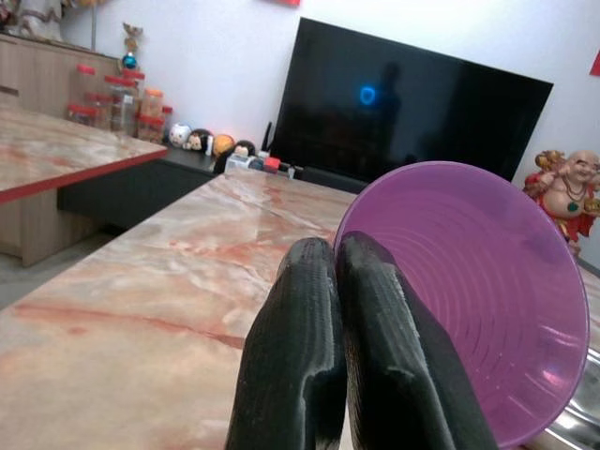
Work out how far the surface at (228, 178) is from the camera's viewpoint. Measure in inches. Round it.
35 inches
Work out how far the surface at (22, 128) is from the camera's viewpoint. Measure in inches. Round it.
34 inches
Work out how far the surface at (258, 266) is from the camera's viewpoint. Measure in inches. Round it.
19 inches
